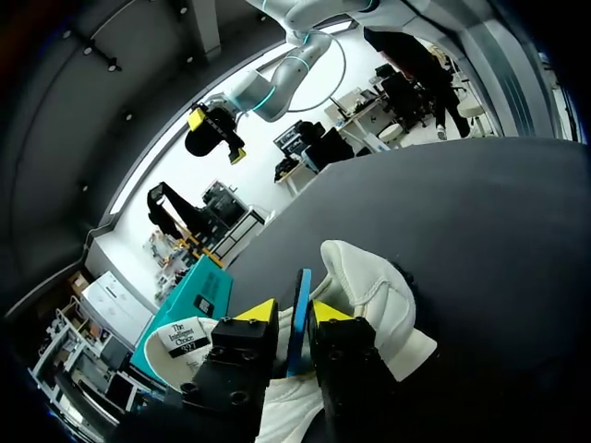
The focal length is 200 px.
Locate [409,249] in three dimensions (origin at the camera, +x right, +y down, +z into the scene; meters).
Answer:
(0.143, 0.029, 0.211)

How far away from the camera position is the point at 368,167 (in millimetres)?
522

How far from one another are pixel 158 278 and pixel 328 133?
3569mm

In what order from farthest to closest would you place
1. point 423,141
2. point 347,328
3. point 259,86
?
1. point 423,141
2. point 259,86
3. point 347,328

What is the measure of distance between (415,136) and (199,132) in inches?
120.23

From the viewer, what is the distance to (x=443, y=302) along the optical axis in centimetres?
12.9

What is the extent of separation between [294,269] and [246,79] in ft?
1.58

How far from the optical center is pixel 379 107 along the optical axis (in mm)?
2851

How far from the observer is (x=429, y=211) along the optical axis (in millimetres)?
224

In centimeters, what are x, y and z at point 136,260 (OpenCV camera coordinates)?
(-298.5, 65.4, 275.9)

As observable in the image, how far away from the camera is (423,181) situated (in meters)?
0.28

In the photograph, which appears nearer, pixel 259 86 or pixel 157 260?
pixel 259 86

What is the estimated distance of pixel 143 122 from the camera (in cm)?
207.3

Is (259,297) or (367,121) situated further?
(367,121)

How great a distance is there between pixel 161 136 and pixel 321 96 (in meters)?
2.78

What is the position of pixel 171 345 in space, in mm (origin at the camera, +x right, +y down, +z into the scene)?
(-94, 92, 107)

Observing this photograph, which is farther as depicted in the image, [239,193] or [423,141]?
[239,193]

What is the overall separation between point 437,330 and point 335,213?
0.36 m

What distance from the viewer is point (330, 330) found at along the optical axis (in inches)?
2.96

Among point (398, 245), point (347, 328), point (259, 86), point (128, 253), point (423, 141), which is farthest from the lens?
point (128, 253)

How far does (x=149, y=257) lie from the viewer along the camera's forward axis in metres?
2.84

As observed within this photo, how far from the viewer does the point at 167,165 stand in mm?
2666

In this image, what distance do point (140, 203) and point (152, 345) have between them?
3711mm
